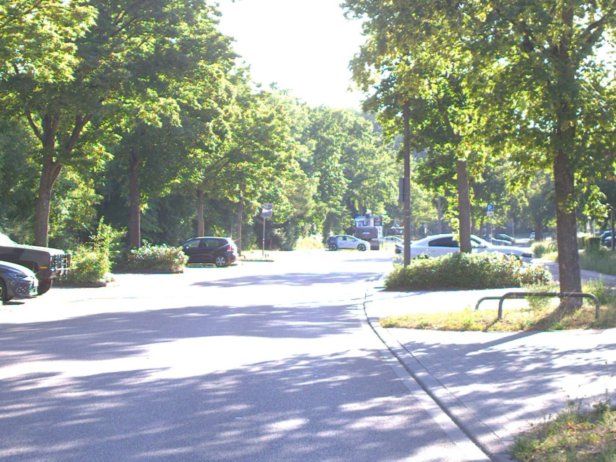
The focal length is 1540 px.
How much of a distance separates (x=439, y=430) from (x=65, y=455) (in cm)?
304

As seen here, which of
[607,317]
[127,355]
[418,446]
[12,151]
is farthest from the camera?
[12,151]

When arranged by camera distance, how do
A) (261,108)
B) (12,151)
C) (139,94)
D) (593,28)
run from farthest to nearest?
1. (261,108)
2. (12,151)
3. (139,94)
4. (593,28)

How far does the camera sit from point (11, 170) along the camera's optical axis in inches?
2173

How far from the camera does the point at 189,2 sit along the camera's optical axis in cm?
4702

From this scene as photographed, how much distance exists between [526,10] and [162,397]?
996 centimetres

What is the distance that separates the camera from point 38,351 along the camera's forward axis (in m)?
18.5

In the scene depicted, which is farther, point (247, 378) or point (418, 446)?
point (247, 378)

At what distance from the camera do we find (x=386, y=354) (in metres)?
18.3

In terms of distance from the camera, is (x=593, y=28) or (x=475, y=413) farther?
(x=593, y=28)

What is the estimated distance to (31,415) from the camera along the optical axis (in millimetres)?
12002

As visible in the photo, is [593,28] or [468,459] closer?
[468,459]

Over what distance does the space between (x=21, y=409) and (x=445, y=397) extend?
3.87 m

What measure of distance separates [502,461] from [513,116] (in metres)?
14.7

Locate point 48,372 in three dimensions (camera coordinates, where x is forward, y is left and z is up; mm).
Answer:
(15650, 2652, -1433)

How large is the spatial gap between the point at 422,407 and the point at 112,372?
3.99 metres

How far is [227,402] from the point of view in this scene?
1315cm

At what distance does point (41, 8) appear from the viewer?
35.2 metres

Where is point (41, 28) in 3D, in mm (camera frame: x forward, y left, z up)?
(30384, 5292, 3989)

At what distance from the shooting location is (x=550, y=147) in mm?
26060

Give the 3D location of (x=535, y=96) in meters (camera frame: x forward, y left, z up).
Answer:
(25.54, -3.75, 2.21)

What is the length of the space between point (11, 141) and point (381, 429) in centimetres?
4550

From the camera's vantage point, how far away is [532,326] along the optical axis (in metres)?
22.7
